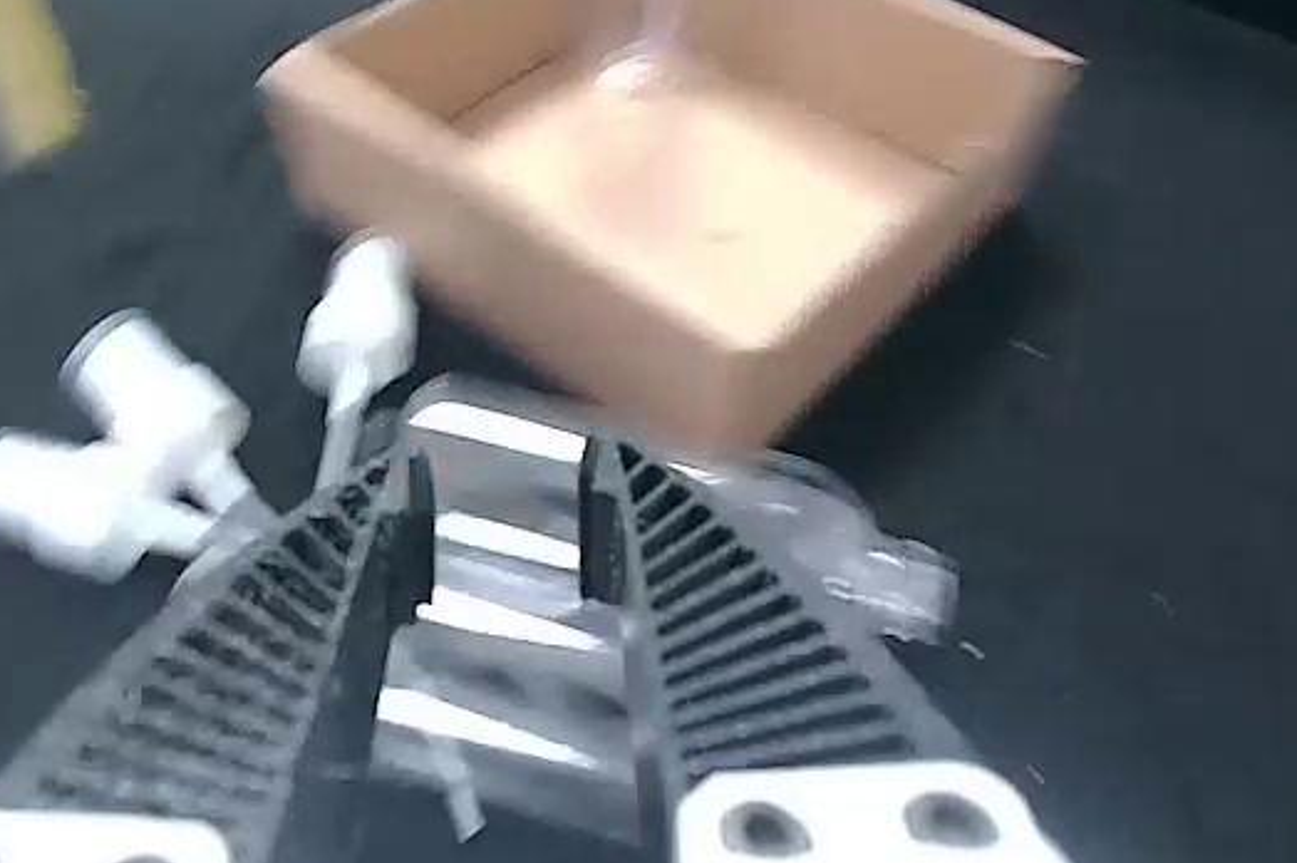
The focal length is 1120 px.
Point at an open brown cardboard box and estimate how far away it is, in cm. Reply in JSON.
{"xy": [551, 259], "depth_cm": 26.3}
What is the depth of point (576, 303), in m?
0.267
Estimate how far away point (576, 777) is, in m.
0.216
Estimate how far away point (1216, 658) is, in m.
0.236
